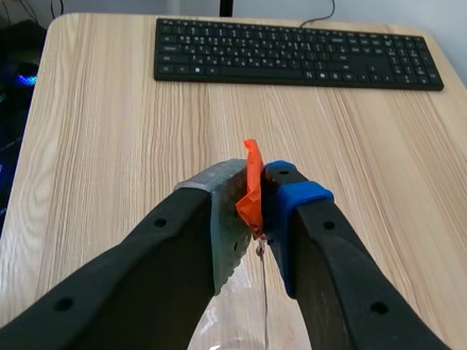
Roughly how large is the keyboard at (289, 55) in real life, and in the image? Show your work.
True size ~ 41.1 cm
Edge pixels: (155, 49), (433, 62)
Size in the image = sqrt((433 - 155)**2 + (62 - 49)**2) = 278 px
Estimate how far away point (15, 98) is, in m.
0.801
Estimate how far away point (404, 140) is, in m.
0.547
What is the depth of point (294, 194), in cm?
10.3
